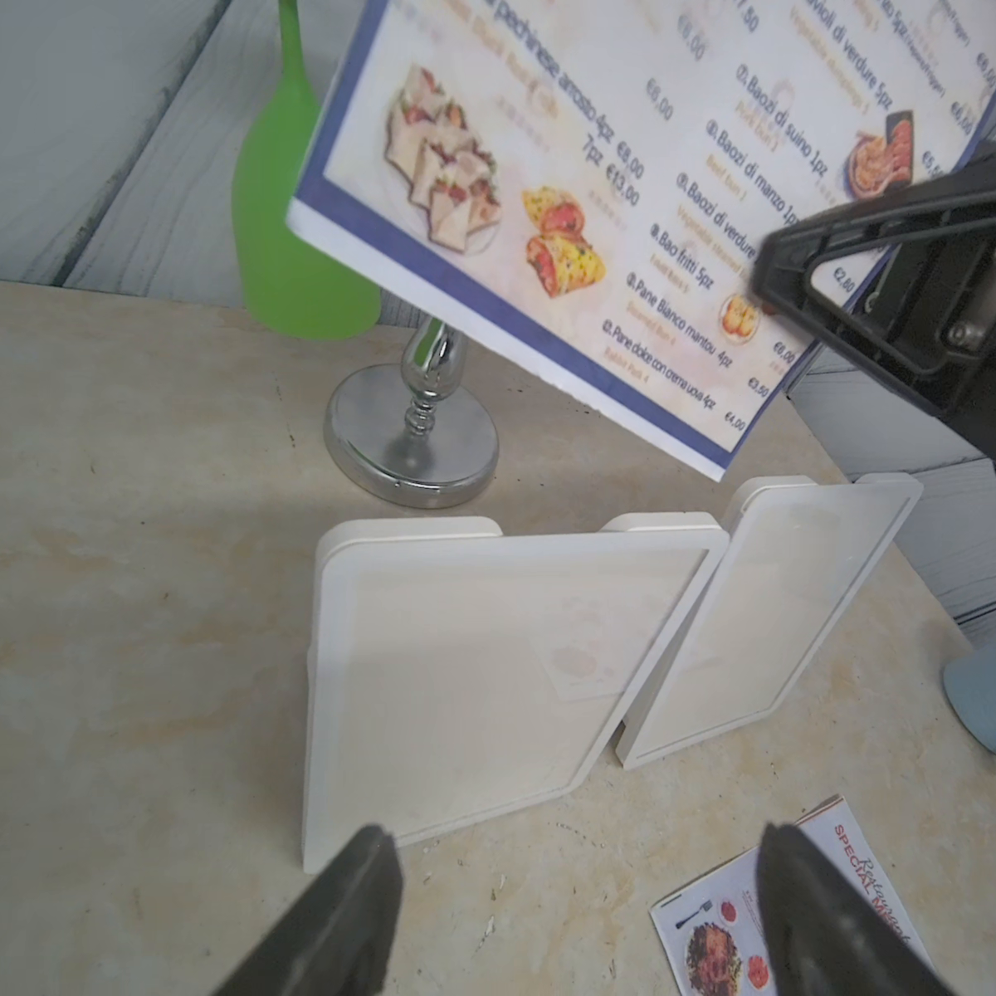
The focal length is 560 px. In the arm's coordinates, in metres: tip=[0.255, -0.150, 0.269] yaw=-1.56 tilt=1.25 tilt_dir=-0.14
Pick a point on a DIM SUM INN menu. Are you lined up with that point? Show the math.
DIM SUM INN menu: pixel (563, 157)
Spot straight below the gripper: (352, 993)
Offset right in the picture ~ -0.027 m, ignoring height (the point only appears right of the landing spot because of the viewpoint)
Offset up in the picture ~ 0.106 m
Picture right, in the arm's axes = (cos(yaw), sin(yaw)) = (cos(-1.56), sin(-1.56)) = (0.011, -1.000)
Picture up, in the arm's axes = (-sin(yaw), cos(yaw)) = (1.000, 0.011)
Move = offset right * picture right + offset up * picture up = -0.027 * (0.011, -1.000) + 0.106 * (1.000, 0.011) = (0.106, 0.028) m
New position = tip + move = (0.255, -0.150) + (0.106, 0.028) = (0.361, -0.122) m
Length of the move = sqrt(0.106**2 + 0.028**2) = 0.110 m
Lined up (within 0.02 m)? 0.110 >= 0.02, so no
